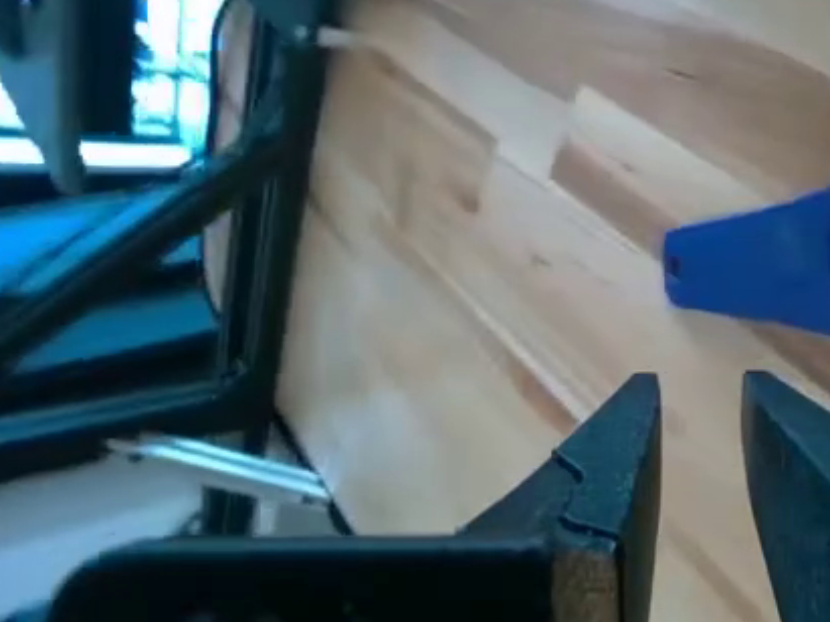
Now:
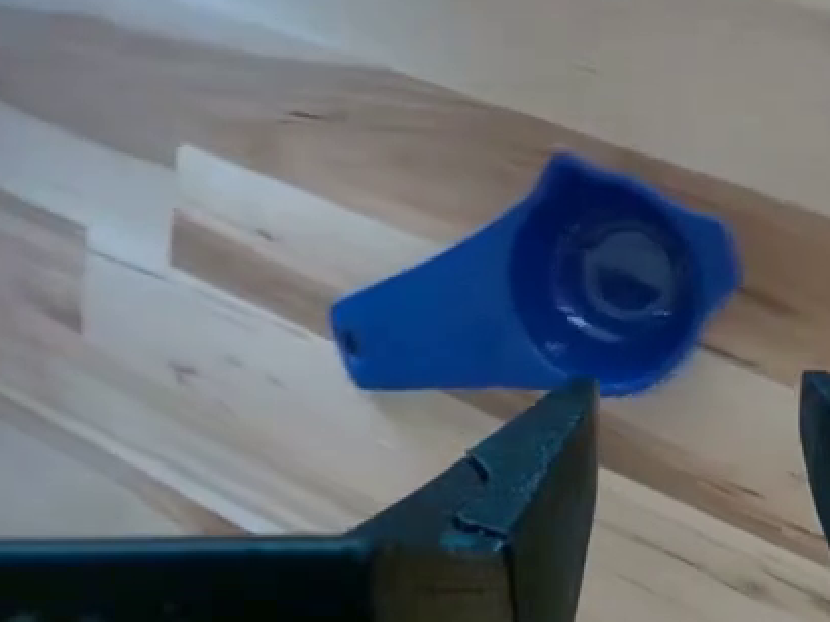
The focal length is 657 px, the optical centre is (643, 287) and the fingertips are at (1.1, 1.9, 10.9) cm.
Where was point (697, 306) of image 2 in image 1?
out of view
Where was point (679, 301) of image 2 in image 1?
out of view
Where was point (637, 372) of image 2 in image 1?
out of view
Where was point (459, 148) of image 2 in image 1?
[805, 121]
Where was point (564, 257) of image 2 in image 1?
out of view
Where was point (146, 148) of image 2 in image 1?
[554, 85]
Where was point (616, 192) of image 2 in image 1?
out of view
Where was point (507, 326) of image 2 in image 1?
[818, 279]
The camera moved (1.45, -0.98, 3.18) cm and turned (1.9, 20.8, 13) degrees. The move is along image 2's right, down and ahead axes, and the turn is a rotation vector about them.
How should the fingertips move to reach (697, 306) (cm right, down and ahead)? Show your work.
In image 1: out of view, so can't triangulate
Depth: about 15.2 cm
Right of the camera = (x - centre x) * depth / focal length = (697 - 643) * 15.2 / 657 = 1.2 cm
Down from the camera = (y - centre y) * depth / focal length = (306 - 287) * 15.2 / 657 = 0.4 cm
From the fingertips = (right, down, depth) - fingertips = (1.2, 0.4, 15.2) - (1.1, 1.9, 10.9) = (0.1, -1.5, 4.3) cm
If I closed now, would that point be between the fingertips? no
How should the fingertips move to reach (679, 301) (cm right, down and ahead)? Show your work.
In image 1: out of view, so can't triangulate
Depth: about 16.2 cm
Right of the camera = (x - centre x) * depth / focal length = (679 - 643) * 16.2 / 657 = 0.9 cm
Down from the camera = (y - centre y) * depth / focal length = (301 - 287) * 16.2 / 657 = 0.3 cm
From the fingertips = (right, down, depth) - fingertips = (0.9, 0.3, 16.2) - (1.1, 1.9, 10.9) = (-0.2, -1.6, 5.3) cm
If I closed now, would that point be between the fingertips? no
